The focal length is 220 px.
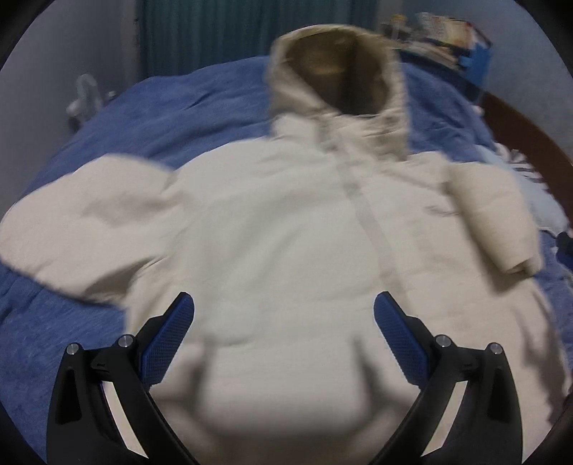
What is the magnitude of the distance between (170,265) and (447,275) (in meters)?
0.276

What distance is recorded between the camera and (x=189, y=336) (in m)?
0.137

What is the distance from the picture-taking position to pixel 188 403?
4.11 inches

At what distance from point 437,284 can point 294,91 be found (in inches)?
14.29

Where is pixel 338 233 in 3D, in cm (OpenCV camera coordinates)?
(5.5, -0.1, 22.4)

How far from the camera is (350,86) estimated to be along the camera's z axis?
0.369m

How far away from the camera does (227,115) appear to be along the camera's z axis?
15.76 inches

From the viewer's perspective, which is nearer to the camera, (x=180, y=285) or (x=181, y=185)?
(x=180, y=285)

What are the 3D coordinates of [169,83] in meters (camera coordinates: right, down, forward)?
(-0.412, -0.539, 0.568)

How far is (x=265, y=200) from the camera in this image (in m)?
0.231

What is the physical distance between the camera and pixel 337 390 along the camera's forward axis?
11.8cm

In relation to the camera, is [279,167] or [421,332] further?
[279,167]

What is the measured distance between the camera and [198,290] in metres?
0.158

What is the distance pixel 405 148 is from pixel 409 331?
1.229 ft

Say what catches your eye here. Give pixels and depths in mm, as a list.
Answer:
- blue bedspread (172, 104): 488 mm

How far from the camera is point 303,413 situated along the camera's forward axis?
0.350ft

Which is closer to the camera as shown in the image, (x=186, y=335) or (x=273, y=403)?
(x=273, y=403)

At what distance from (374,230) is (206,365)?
20.9 cm
